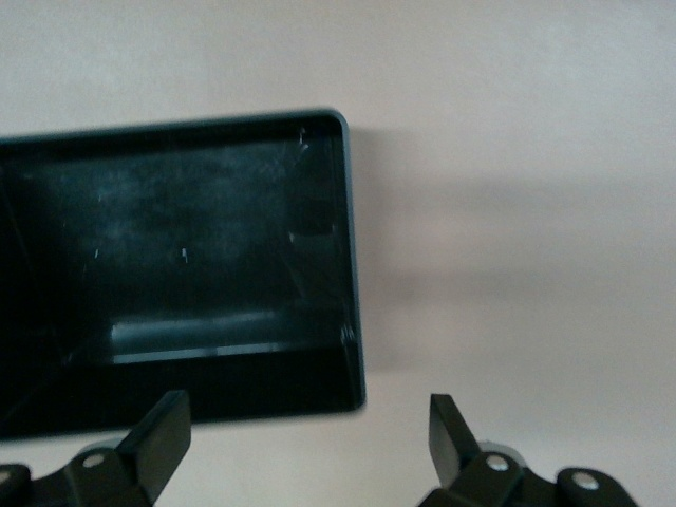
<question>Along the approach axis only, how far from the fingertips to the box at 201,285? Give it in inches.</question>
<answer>9.5 in</answer>
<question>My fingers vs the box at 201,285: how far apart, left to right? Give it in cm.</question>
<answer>12.4 cm left</answer>
